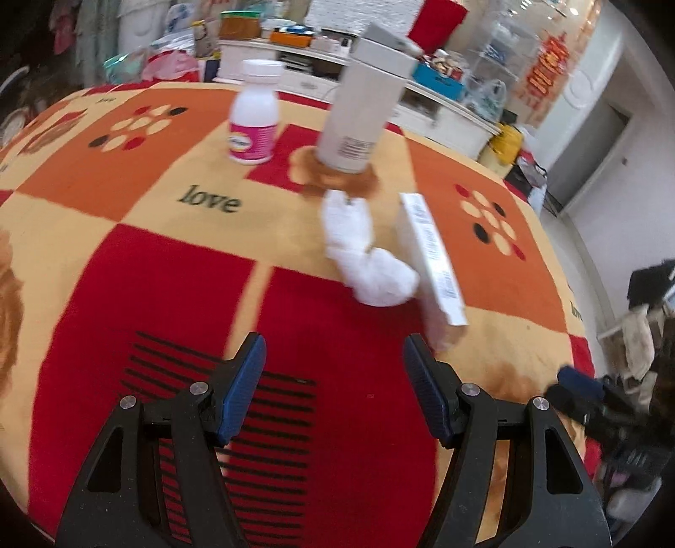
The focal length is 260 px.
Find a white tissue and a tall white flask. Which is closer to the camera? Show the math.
White tissue: pixel (380, 280), depth ≈ 16.4 cm
Tall white flask: pixel (373, 80), depth ≈ 19.0 cm
Comparison: 16.4 < 19.0
Answer: white tissue
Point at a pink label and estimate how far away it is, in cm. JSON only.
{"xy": [249, 143], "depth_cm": 21.9}
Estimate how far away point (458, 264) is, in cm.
23.8
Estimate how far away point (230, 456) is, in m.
0.104
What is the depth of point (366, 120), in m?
0.228
